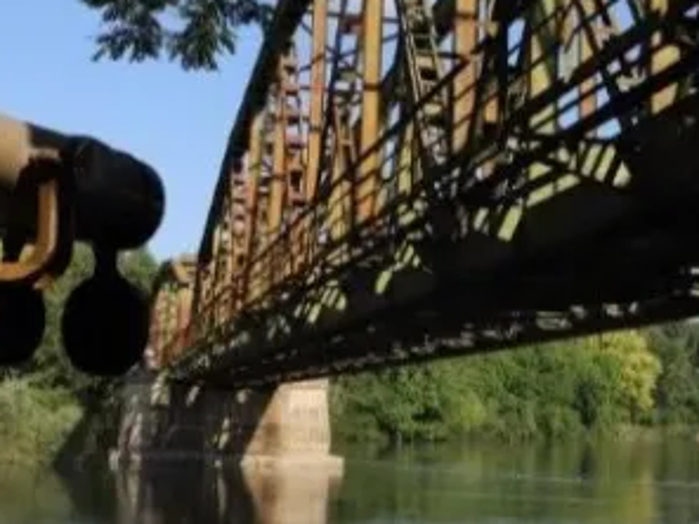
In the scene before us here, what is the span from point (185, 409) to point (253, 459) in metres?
4.02

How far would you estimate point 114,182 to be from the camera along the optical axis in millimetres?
2505

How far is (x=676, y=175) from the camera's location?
32.1 ft

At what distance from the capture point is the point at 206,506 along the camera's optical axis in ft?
123

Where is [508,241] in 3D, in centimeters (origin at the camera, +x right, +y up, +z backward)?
(130, 16, -1345)

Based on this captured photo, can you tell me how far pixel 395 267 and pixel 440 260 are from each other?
113 inches

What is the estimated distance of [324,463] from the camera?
55.7m

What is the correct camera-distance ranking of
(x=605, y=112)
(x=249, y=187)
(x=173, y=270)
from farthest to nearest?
(x=173, y=270)
(x=249, y=187)
(x=605, y=112)

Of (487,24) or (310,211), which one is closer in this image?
(487,24)

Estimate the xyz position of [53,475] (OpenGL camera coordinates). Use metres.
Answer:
(-8.84, -6.37, -50.18)

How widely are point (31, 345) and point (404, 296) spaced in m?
14.9

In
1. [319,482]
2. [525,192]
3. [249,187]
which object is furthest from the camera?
[319,482]

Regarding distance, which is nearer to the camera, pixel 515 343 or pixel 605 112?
pixel 605 112

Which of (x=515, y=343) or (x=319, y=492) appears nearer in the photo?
(x=515, y=343)

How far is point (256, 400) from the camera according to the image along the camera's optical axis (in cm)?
5693

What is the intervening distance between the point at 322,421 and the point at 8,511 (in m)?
24.8

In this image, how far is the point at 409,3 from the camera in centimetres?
1738

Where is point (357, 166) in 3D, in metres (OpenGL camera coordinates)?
(0.09, 1.03, -17.79)

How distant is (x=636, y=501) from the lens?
42.0 meters

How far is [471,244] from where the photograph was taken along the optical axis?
14.7 m

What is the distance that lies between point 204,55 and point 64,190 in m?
8.22

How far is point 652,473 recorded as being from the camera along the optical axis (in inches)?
2427

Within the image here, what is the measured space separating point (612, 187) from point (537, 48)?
2277 mm
